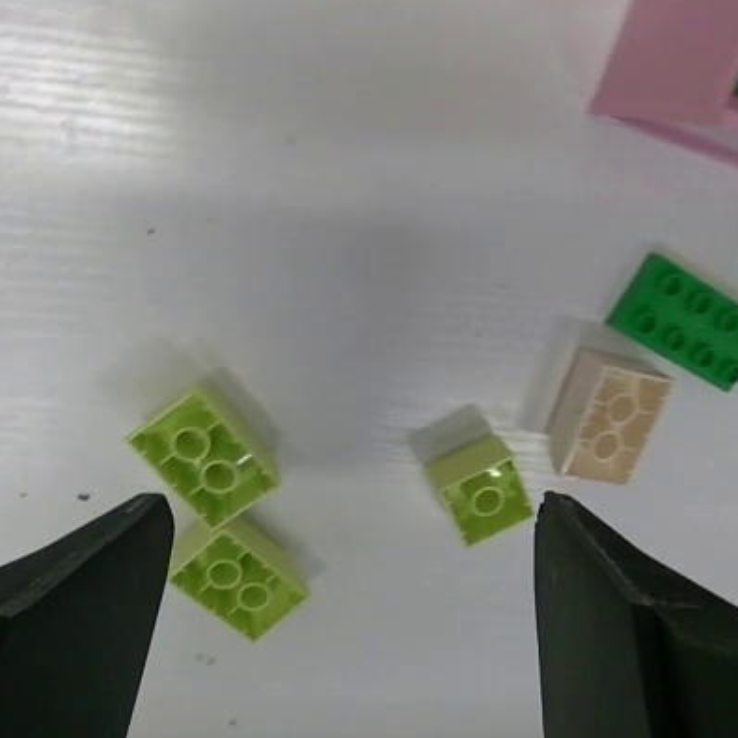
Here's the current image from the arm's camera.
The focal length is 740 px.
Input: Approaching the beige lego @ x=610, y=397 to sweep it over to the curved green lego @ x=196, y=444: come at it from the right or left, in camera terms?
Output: right
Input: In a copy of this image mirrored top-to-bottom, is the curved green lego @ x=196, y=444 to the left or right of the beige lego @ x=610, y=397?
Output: left
